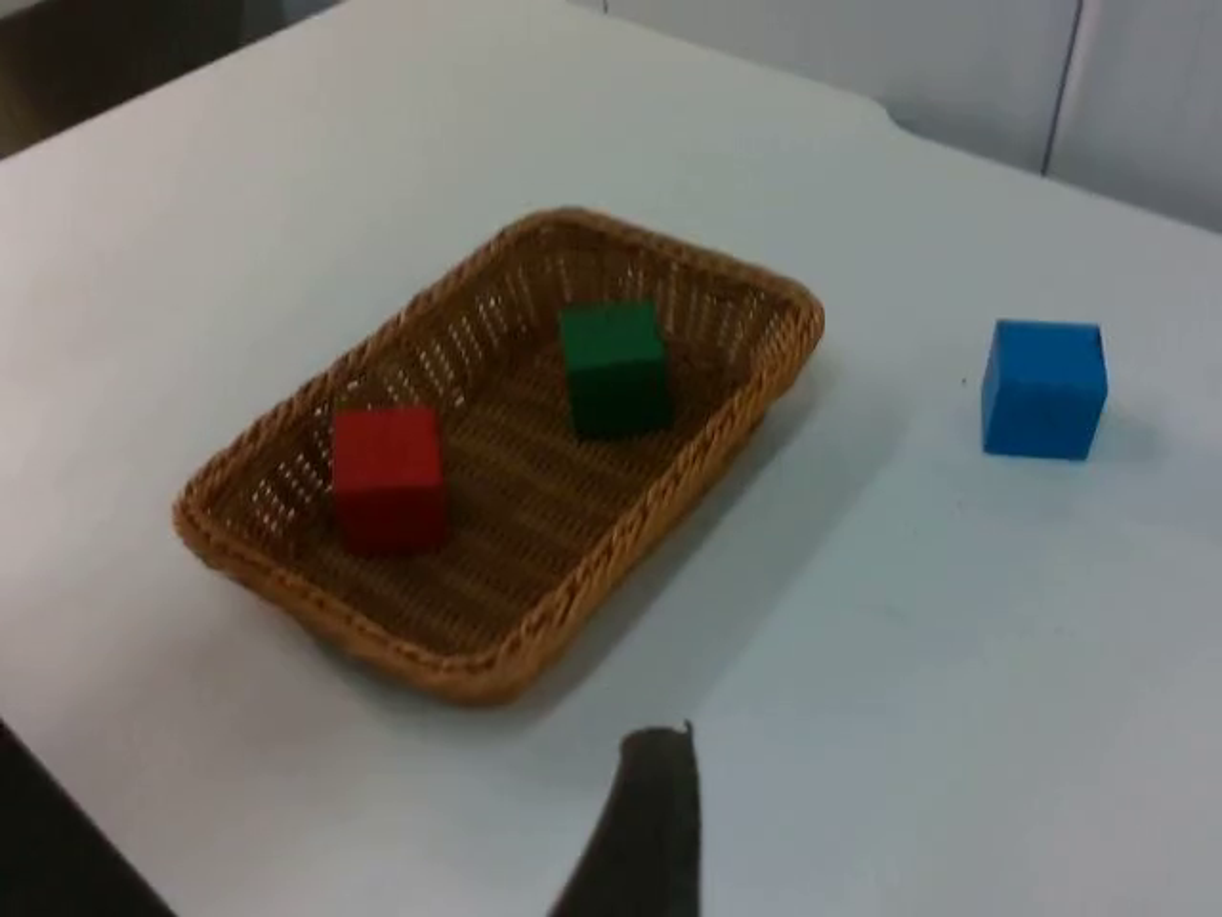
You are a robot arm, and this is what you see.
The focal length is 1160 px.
* **the red cube located at x=388, y=491 width estimate:** 4.9 centimetres
* **the green cube located at x=613, y=344 measured width:** 4.8 centimetres
* **the red cube located at x=388, y=491 max extent:** 6.9 centimetres
* **distance from the basket located at x=554, y=514 to the blue cube located at x=1045, y=377:** 24.3 centimetres
* **width of the blue cube located at x=1045, y=377 in scene:** 5.8 centimetres
* **the green cube located at x=613, y=344 length estimate:** 6.8 centimetres
